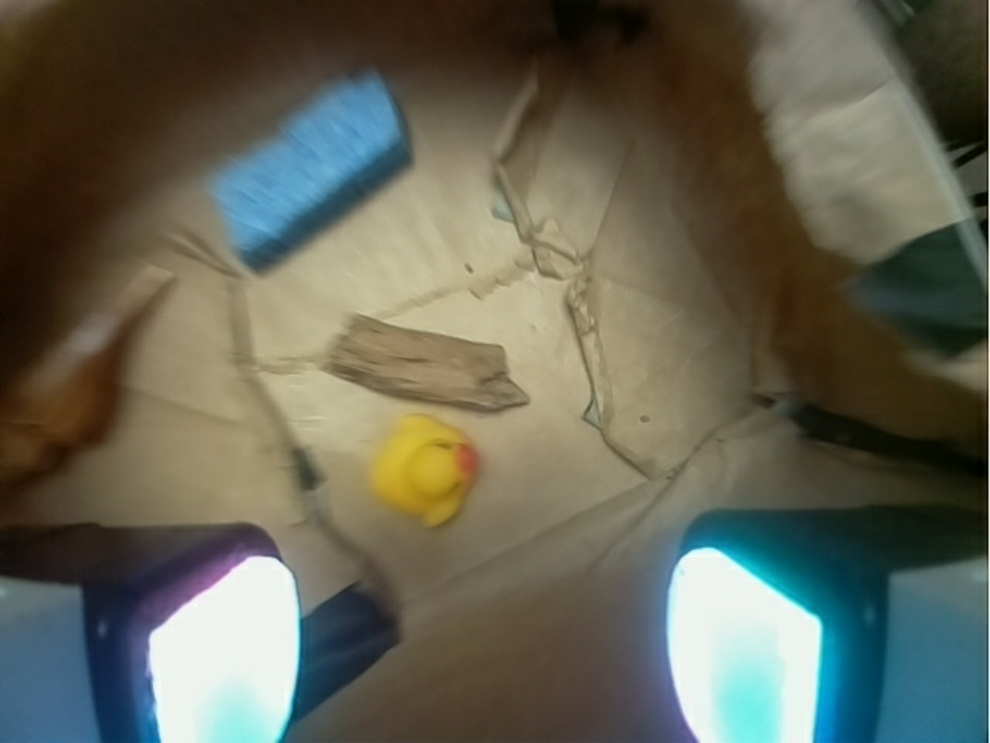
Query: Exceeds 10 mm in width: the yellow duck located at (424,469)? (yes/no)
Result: Yes
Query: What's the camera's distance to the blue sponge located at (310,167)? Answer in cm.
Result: 15.9 cm
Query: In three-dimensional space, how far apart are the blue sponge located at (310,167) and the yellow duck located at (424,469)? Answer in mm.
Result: 101 mm
